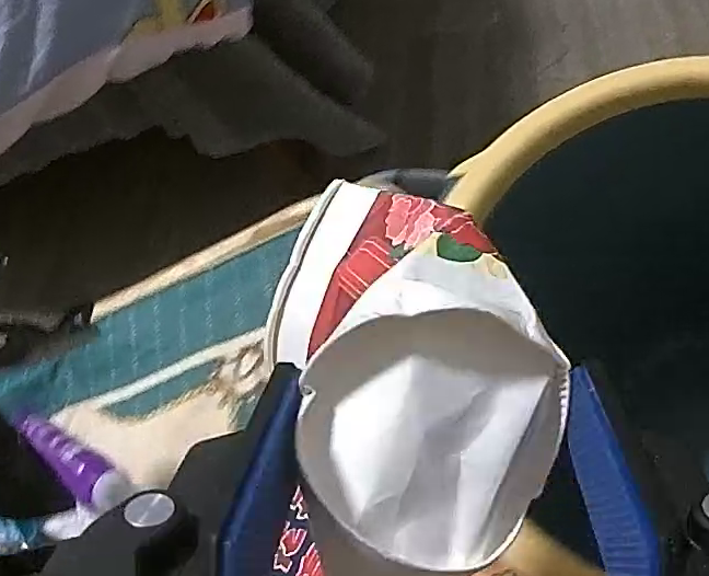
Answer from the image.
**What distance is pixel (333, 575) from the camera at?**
117 mm

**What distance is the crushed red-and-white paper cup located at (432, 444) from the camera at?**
116 mm

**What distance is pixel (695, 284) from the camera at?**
384 mm

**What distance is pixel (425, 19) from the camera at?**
798 mm

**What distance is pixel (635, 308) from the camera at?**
397 mm

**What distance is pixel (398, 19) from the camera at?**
819 mm

